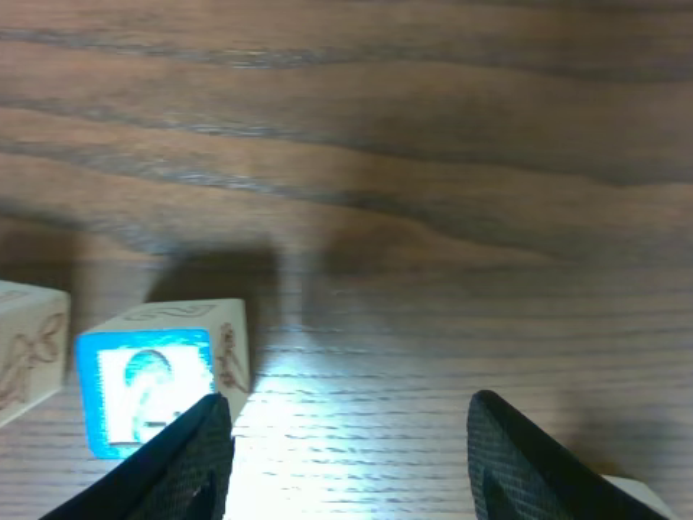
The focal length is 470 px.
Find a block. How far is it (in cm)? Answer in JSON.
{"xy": [163, 356], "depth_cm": 10.4}
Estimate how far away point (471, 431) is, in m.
0.091
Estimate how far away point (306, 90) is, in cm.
12.3
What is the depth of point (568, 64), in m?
0.119
